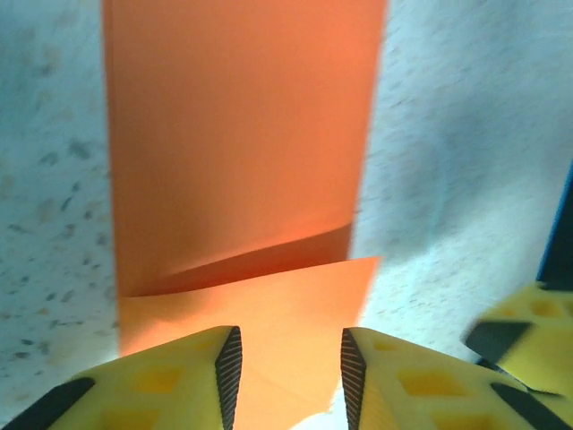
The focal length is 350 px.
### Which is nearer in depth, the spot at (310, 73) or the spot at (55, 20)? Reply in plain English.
Pretty sure it's the spot at (55, 20).

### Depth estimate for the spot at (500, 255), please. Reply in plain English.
Maybe 342mm.

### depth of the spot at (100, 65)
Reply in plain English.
Maybe 73mm.

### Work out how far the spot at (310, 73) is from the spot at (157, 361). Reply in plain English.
The distance is about 93mm.

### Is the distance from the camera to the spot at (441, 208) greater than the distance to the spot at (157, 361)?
Yes

